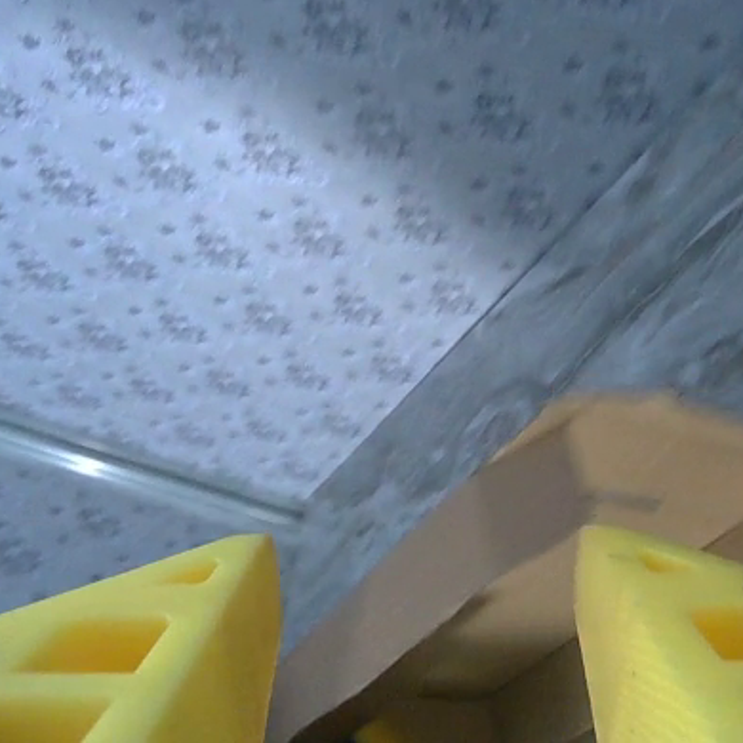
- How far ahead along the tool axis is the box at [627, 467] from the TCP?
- The box at [627, 467]: 0.113 meters.
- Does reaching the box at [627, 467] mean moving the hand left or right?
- Looks like right.
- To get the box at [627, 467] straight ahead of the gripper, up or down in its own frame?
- Move the gripper down.
